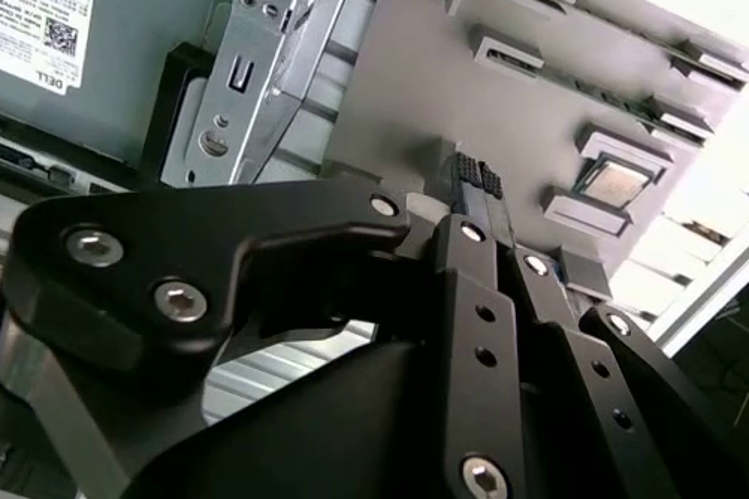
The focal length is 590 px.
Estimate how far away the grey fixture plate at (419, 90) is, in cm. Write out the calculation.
Actual size: about 21.4 cm
Edge pixels: (367, 32), (694, 156)
Size in the image = sqrt((694 - 367)^2 + (156 - 32)^2) = 350 px
Depth = focal length * actual size / size in the image = 590 * 21.4 / 350 = 36.1 cm
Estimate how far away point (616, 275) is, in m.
0.430
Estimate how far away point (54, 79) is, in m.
0.201
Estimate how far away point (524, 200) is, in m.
0.391
